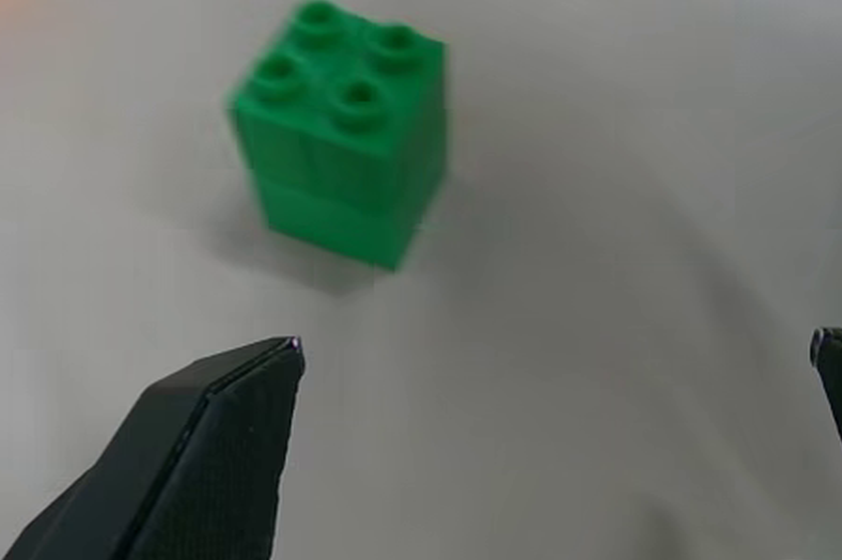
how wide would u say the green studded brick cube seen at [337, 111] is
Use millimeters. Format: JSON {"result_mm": 48}
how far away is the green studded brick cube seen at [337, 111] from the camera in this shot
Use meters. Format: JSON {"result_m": 0.133}
